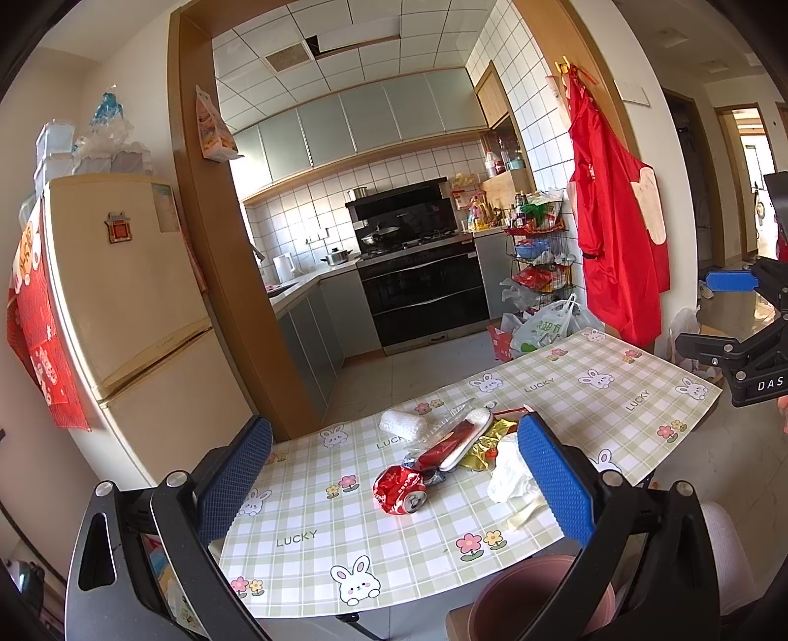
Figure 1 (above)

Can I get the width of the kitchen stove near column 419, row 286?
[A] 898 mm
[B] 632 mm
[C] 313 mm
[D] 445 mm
[A]
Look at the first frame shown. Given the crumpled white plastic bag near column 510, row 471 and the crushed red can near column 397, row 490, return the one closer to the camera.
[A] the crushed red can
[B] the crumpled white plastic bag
[B]
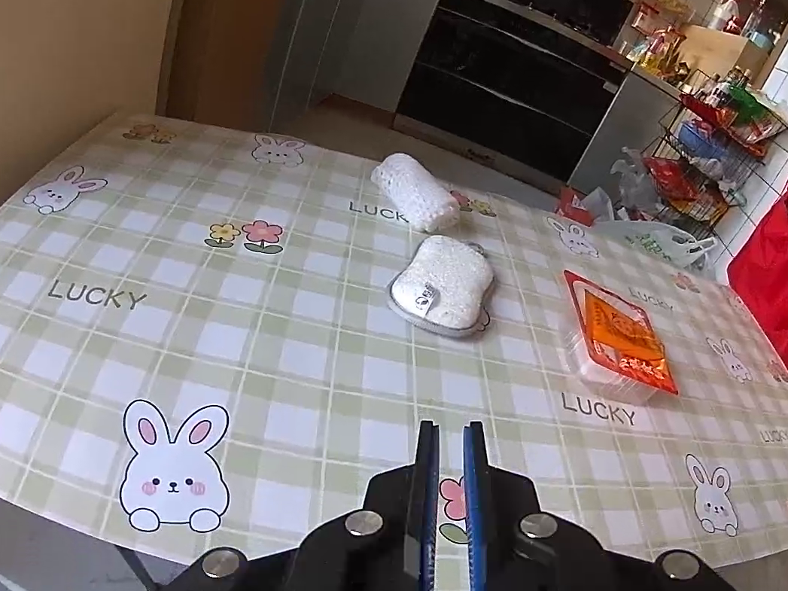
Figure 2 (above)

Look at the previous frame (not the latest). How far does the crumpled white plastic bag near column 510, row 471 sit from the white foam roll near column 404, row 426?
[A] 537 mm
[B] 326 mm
[B]
